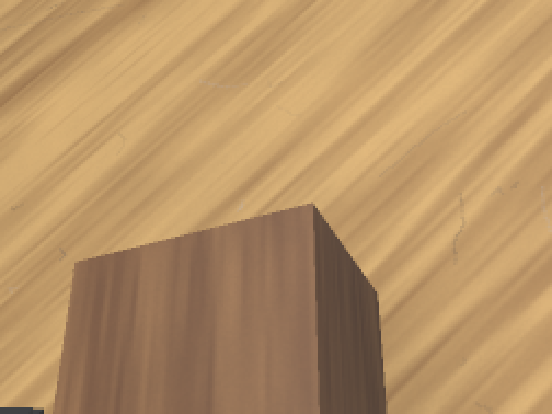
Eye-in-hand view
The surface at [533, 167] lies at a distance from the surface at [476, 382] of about 52 mm.
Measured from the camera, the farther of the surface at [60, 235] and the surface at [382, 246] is the surface at [60, 235].
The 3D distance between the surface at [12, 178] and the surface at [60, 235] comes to 31 mm.
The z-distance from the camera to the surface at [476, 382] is 168 mm.
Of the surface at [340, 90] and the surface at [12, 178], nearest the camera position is the surface at [340, 90].
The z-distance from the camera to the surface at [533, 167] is 189 mm.
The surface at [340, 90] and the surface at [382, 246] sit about 50 mm from each other.
